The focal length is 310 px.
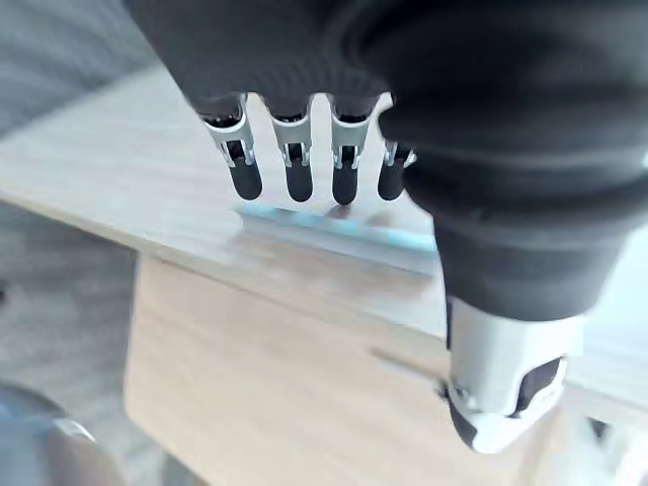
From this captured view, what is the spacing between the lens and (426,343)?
0.365ft

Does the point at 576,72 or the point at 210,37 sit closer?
the point at 576,72

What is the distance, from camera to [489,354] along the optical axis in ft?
0.20

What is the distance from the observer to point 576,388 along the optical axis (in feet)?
0.34

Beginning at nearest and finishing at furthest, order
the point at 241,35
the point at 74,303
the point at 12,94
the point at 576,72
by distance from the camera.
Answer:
1. the point at 576,72
2. the point at 241,35
3. the point at 12,94
4. the point at 74,303

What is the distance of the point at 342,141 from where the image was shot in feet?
0.45

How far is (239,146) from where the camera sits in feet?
0.44

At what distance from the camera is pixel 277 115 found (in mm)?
123

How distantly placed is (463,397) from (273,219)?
118mm

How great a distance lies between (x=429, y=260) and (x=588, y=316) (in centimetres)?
6.2

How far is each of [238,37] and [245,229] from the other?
0.11m

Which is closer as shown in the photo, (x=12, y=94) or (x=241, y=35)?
(x=241, y=35)

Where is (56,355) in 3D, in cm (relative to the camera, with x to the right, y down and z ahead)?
(-55.4, 20.9, 61.1)

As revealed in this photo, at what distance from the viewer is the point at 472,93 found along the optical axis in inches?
1.76

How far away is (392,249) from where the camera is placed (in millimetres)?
134

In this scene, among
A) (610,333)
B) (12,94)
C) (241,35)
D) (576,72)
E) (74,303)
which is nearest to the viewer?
(576,72)

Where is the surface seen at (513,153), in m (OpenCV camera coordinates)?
(0.025, -0.014, 0.044)

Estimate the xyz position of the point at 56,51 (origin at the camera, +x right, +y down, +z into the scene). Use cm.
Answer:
(-48.1, -34.7, 52.5)

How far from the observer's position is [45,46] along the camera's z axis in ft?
1.68

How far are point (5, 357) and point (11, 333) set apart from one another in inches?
1.79

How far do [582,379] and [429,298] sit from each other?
0.183 feet

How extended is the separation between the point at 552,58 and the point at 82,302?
816 mm

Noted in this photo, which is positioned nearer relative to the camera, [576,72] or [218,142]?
[576,72]
